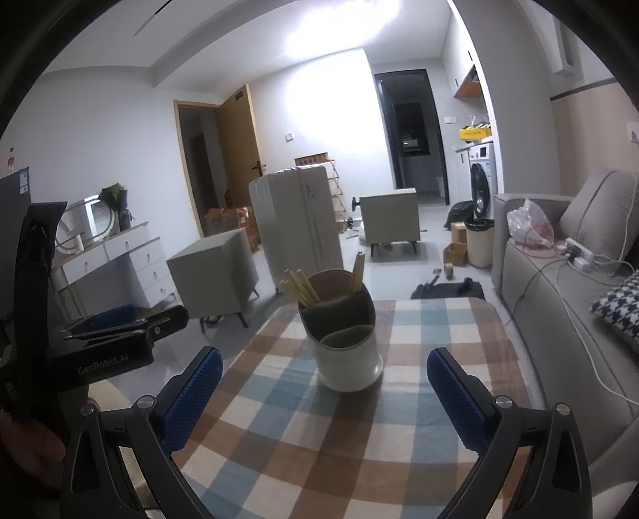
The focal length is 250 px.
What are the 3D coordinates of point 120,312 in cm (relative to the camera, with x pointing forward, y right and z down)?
(18.0, -20.6, 3.5)

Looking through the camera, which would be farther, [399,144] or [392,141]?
[399,144]

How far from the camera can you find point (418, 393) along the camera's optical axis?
0.34m

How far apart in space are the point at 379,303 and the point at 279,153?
286.1cm

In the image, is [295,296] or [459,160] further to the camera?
[459,160]

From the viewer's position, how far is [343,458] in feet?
0.88

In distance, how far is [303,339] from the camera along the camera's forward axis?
539mm

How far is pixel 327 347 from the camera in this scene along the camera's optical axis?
334 mm

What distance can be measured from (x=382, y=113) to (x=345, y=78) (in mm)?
653

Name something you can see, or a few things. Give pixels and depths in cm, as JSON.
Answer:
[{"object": "holder", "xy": [346, 351], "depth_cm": 33.2}]

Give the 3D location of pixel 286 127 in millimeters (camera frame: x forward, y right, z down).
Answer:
(2666, -507, -1896)

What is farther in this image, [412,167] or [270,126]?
[412,167]

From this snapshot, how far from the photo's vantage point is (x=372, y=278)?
158.0 centimetres

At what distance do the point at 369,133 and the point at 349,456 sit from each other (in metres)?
2.97

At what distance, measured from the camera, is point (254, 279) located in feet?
4.89

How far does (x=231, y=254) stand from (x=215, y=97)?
3.00m

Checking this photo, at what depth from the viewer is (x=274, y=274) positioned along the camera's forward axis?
4.792 ft

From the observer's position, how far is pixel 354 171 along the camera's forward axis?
2.72 metres
